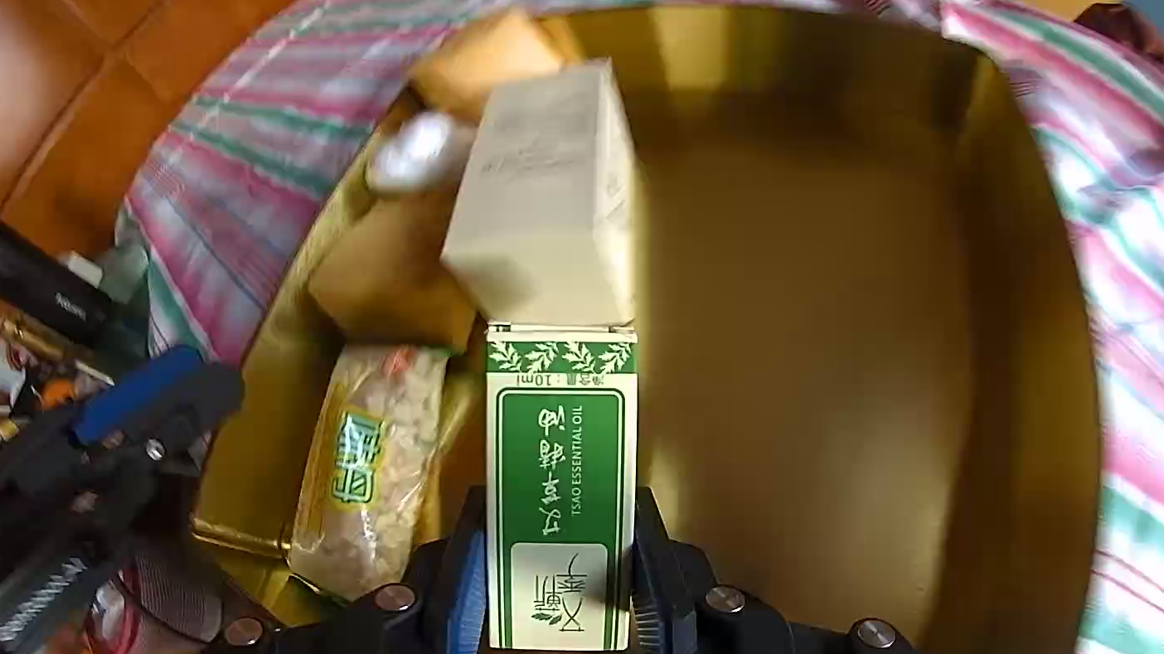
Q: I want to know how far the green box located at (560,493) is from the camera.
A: 101 millimetres
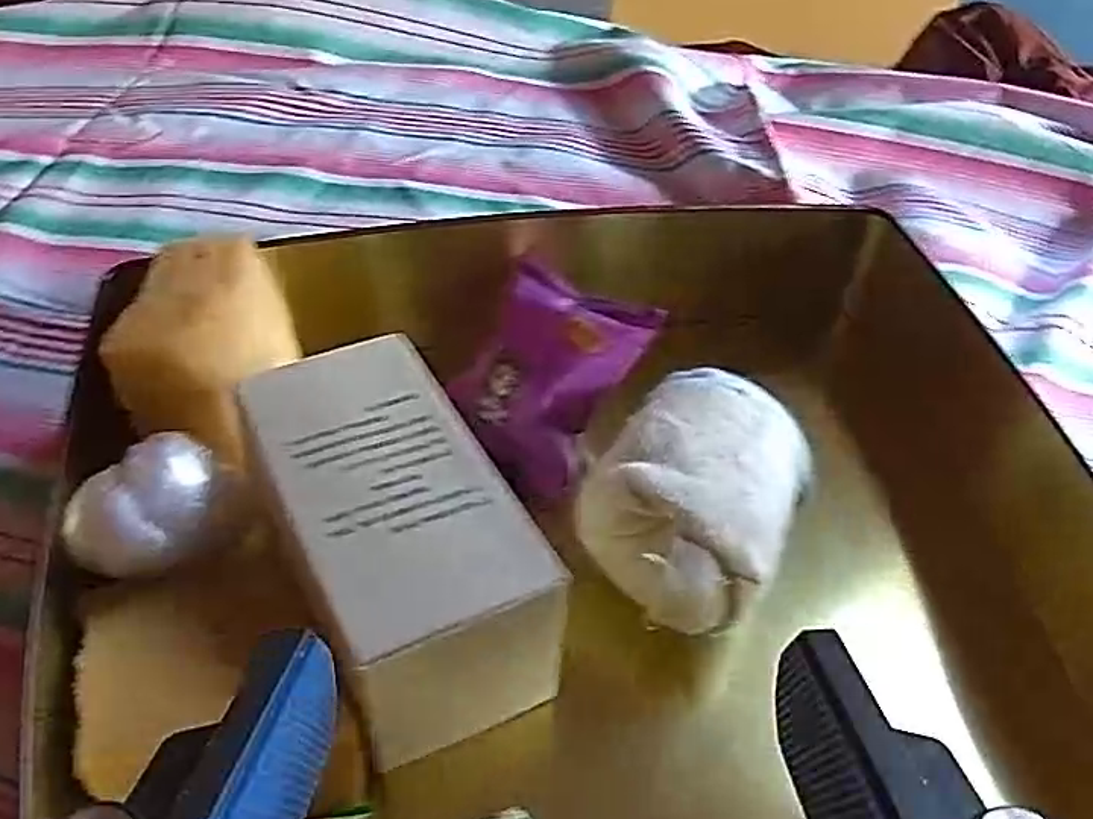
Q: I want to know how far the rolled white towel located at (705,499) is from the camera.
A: 233 millimetres
